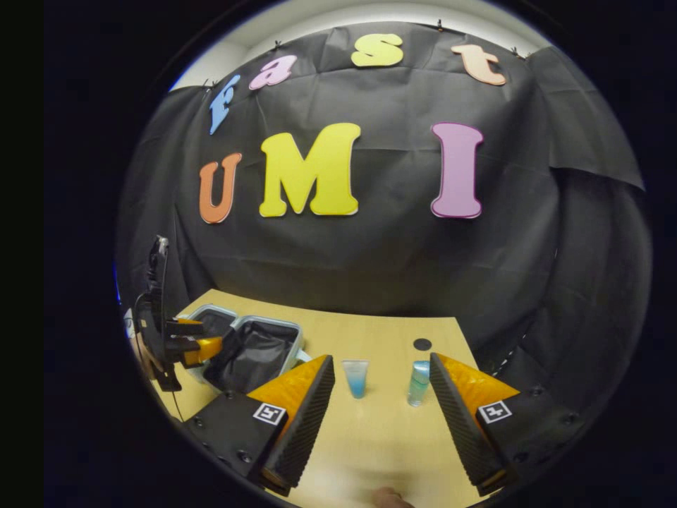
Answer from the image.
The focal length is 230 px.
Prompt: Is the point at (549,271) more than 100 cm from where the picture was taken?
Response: No.

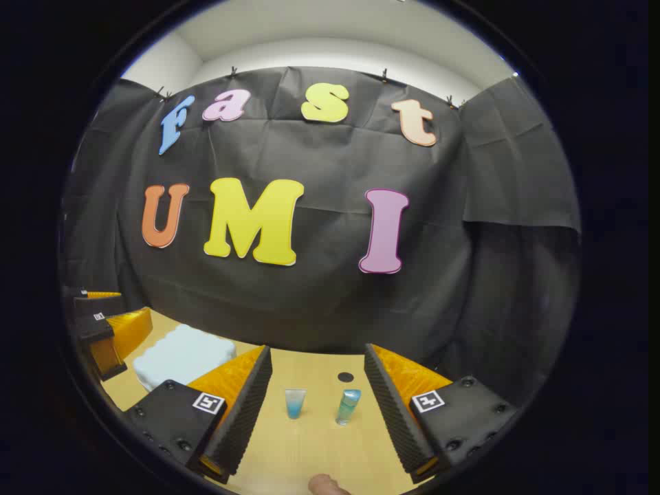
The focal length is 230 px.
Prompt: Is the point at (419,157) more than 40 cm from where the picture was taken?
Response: Yes.

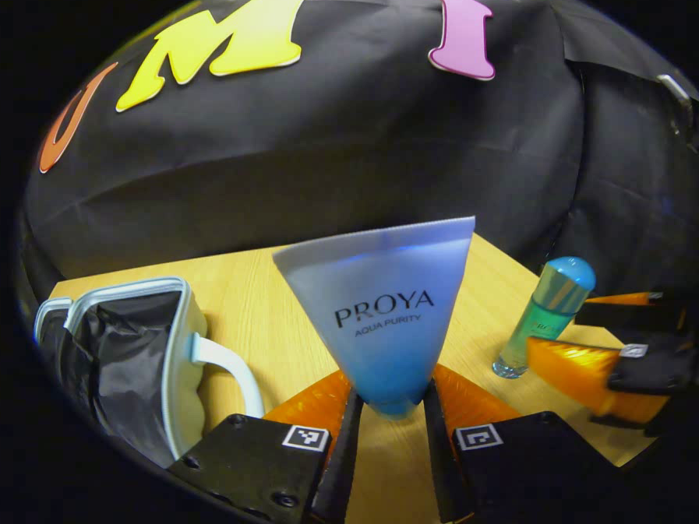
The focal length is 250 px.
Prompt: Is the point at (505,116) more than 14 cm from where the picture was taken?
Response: Yes.

